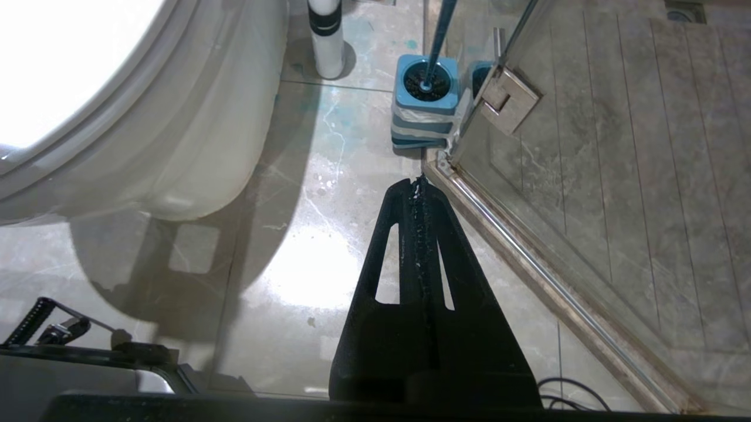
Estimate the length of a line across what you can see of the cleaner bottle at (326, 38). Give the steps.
Physical size ≈ 5.7 cm
Edges: (312, 39), (342, 38)
Size in the image = √((342 − 312)² + (39 − 38)²) = 30 px
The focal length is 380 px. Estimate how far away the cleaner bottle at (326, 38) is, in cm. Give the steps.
Distance = focal length × physical size ÷ size in the image = 380 × 5.7 ÷ 30 = 72.2 cm
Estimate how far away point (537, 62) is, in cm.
39.3
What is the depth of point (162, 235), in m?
0.68
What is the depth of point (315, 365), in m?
0.63
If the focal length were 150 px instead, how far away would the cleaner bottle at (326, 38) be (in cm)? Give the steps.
Distance = focal length × physical size ÷ size in the image = 150 × 5.7 ÷ 30 = 28.5 cm
